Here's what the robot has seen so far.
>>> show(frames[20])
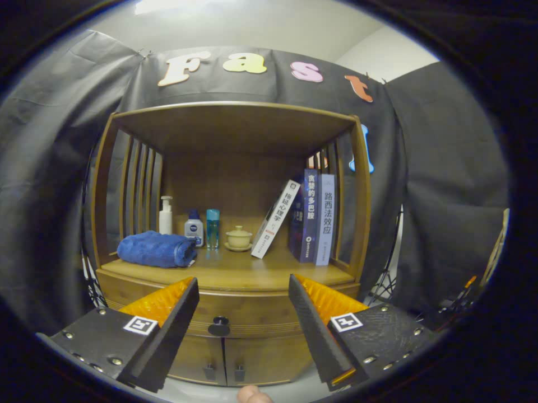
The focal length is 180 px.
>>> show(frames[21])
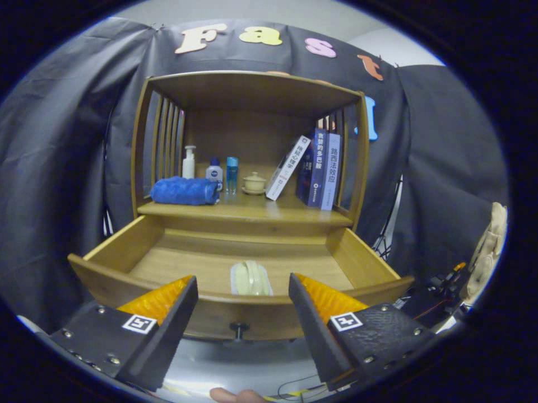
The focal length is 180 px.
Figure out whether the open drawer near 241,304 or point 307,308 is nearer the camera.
point 307,308
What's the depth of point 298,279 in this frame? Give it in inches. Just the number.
5.2
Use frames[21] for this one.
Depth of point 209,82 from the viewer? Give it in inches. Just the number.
14.0
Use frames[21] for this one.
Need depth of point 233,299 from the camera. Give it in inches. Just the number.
6.4
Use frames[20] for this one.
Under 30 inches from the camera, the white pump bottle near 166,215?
Yes
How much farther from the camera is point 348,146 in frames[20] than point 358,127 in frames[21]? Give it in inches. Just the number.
14.6
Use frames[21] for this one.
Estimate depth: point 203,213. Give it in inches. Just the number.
15.3
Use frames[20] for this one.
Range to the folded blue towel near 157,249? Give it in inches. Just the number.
12.4
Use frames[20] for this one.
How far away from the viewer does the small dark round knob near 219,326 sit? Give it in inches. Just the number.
8.9
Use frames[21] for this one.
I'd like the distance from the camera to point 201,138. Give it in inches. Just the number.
26.0
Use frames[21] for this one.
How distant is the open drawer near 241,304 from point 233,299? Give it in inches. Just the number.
0.5
